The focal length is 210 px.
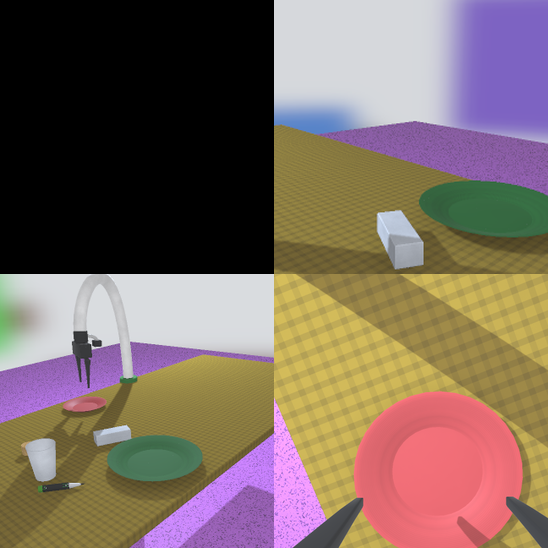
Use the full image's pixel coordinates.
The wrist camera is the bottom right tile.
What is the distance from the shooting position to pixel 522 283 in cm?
22.1

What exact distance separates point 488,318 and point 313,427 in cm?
22.7

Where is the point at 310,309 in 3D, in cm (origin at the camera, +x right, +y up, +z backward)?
(-10.8, 11.0, -23.6)

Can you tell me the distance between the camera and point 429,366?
0.232m

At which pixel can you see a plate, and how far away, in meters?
(438, 472), 0.234 meters

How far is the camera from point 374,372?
0.236m

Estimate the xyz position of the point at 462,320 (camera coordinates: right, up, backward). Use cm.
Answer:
(5.6, 9.7, -22.7)

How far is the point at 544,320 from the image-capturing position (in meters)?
0.222

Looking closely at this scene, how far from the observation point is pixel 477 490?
0.763ft

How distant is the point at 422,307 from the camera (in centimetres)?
22.9

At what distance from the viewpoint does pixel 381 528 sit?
22.8 cm

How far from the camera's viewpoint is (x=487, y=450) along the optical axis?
225 mm

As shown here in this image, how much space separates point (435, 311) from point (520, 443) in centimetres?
17.3

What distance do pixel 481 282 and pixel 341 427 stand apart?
0.220 meters

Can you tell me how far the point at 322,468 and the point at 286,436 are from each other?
3.136 feet
